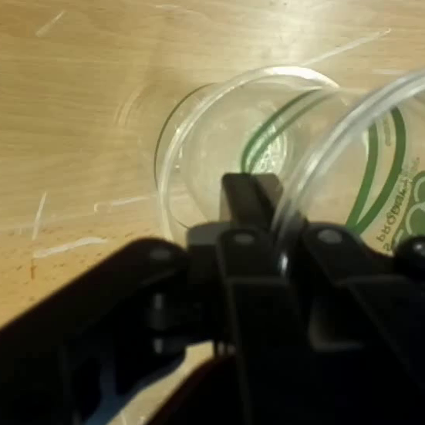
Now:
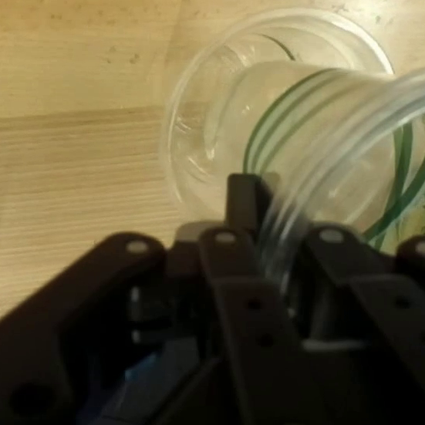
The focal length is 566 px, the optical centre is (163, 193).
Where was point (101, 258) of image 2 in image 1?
on the gripper
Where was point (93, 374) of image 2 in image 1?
on the gripper
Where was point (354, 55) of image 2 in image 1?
hidden
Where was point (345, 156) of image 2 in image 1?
moved
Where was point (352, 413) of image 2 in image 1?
on the gripper
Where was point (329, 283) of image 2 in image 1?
on the gripper
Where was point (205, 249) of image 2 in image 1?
on the gripper
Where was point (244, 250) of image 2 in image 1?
on the gripper
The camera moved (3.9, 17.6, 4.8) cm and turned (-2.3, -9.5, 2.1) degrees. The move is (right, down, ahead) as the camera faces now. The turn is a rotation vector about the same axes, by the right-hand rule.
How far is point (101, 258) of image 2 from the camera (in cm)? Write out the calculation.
Same point in image 1: it moves with the camera, so can't triangulate
Depth by eye ≈ 11.6 cm
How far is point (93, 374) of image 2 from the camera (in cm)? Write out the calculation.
Same point in image 1: it moves with the camera, so can't triangulate
Depth by eye ≈ 10.7 cm
